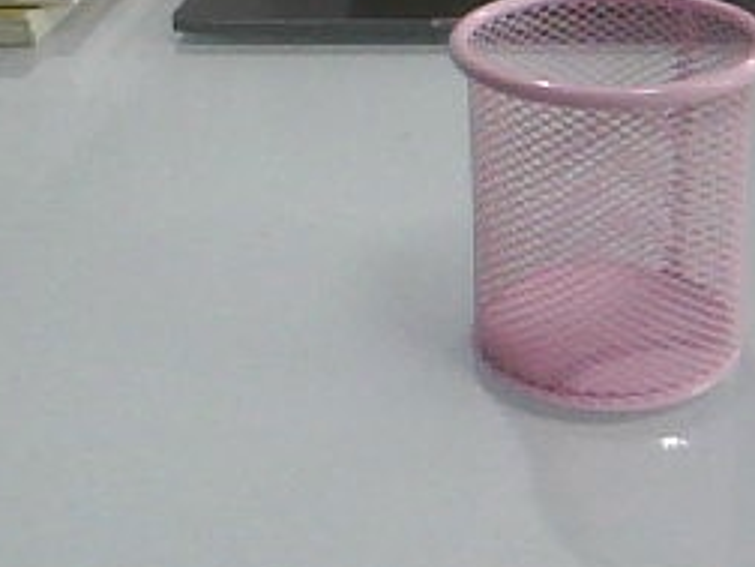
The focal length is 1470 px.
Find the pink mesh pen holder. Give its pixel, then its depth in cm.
(612, 124), 37.9 cm
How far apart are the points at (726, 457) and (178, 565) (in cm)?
14.4
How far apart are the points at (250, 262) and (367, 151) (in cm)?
9.9
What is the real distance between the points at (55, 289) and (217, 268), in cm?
5.2
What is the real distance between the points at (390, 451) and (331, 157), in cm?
19.7
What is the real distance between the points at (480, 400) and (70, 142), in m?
0.250
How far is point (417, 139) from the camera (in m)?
0.592
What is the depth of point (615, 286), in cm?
39.7
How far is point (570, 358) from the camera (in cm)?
41.0
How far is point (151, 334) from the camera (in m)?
0.454
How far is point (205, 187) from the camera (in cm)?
54.9
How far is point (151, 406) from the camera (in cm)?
41.9
